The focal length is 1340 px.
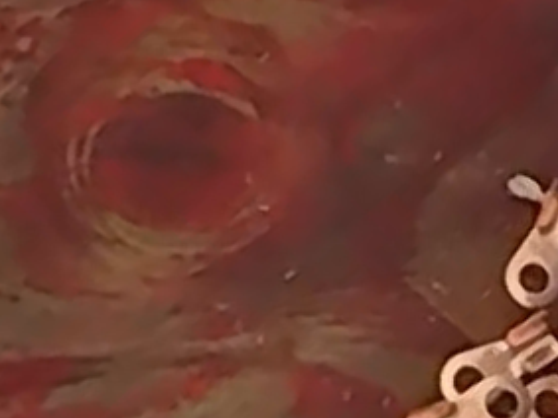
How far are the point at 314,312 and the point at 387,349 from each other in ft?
0.053

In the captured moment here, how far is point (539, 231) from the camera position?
0.889 feet

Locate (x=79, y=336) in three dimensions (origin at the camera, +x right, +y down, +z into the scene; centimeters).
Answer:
(-3.9, 2.5, 26.3)

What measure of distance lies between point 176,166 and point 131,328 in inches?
1.35

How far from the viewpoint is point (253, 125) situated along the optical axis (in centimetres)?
27.6

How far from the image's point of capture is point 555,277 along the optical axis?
0.269m

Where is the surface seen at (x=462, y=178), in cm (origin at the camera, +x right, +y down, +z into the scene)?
(3.8, -0.6, 27.5)

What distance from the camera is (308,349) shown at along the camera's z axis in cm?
26.3

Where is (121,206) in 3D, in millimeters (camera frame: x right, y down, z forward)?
(-32, -1, 270)

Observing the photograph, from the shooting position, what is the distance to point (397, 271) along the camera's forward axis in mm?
269

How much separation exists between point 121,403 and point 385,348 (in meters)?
0.053

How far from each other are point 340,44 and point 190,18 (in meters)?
0.032

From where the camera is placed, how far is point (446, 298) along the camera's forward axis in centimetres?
26.7

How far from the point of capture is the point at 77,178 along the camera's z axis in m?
0.272

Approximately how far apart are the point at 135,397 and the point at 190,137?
0.178 ft

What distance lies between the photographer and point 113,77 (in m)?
0.279

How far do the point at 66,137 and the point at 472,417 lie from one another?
9.9cm

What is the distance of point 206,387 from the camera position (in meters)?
0.260
